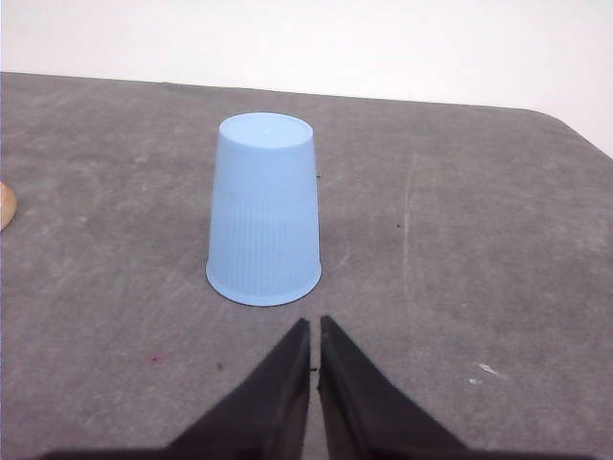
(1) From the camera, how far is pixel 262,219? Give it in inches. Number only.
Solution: 10.1
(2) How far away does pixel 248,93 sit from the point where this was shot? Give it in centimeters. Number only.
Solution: 66.2
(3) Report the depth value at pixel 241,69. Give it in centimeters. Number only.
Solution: 66.6
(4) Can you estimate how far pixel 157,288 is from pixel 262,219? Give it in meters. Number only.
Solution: 0.094
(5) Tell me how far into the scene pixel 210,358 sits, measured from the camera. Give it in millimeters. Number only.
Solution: 248
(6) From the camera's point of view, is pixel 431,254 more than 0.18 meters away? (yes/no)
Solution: yes
